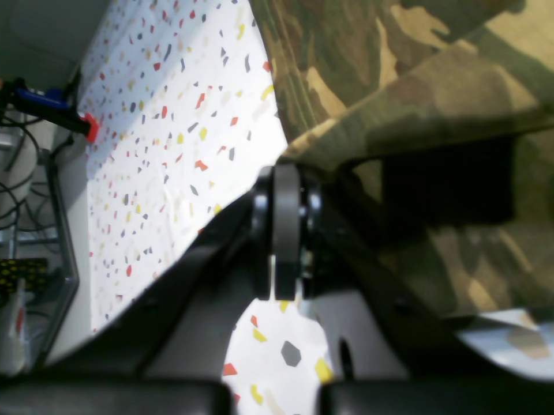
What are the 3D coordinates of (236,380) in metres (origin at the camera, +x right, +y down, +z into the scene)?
(-0.027, 0.116, 0.208)

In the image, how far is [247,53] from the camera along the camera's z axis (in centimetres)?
23.3

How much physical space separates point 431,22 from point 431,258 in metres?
0.104

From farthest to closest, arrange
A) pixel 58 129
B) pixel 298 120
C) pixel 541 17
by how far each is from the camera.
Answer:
pixel 58 129, pixel 298 120, pixel 541 17

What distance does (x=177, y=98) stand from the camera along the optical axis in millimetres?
303

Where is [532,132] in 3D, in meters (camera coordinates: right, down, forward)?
(0.089, -0.026, 0.106)

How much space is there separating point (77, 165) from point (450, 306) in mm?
538

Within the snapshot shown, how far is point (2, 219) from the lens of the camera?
2.567ft

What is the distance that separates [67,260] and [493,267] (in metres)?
0.519

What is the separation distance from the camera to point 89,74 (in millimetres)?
481

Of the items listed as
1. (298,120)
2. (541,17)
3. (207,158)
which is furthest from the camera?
(207,158)

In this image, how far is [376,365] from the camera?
61 mm

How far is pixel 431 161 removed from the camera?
0.128m

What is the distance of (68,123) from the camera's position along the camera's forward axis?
441mm

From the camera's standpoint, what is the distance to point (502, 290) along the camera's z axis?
0.362 feet

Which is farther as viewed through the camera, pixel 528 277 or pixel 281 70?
pixel 281 70

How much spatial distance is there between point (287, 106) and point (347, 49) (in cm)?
4.7

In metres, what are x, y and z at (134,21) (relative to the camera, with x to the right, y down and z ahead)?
(-0.176, -0.230, 0.390)

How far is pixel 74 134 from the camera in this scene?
52.2 centimetres

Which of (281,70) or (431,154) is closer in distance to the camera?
(431,154)

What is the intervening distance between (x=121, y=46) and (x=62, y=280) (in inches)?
12.97

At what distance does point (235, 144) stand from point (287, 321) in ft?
0.425

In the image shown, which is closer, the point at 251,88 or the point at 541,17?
the point at 541,17
